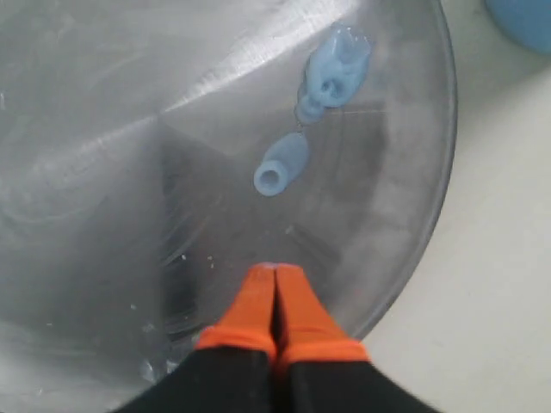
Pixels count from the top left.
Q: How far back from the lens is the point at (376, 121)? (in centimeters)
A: 19.7 cm
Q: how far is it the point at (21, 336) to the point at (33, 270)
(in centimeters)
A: 2.7 cm
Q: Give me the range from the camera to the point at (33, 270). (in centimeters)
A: 17.4 cm
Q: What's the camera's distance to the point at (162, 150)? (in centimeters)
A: 18.1 cm
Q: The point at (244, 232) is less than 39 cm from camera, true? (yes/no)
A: yes
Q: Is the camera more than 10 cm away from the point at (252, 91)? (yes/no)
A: yes
